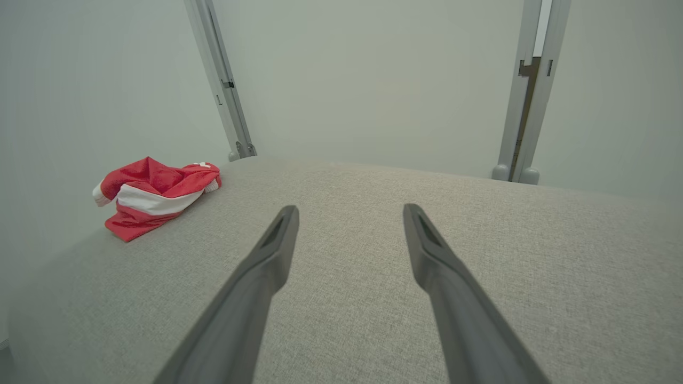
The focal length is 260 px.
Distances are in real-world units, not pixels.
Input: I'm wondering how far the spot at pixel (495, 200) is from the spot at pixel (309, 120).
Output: about 75.7 centimeters
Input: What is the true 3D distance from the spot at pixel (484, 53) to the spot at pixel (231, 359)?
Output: about 77.4 centimeters
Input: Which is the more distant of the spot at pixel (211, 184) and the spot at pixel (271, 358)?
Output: the spot at pixel (211, 184)
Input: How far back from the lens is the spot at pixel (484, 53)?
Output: about 62.5 centimeters
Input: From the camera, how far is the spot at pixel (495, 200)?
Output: about 34.5 centimeters
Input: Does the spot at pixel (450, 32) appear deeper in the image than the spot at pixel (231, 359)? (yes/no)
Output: yes
